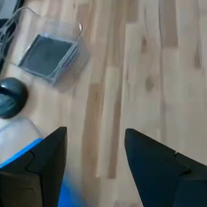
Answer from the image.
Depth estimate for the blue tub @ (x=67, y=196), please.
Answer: approximately 38.9 cm
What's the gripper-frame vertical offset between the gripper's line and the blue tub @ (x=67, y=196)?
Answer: down by 25.8 cm
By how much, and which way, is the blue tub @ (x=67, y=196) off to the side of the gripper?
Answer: left by 4.2 cm
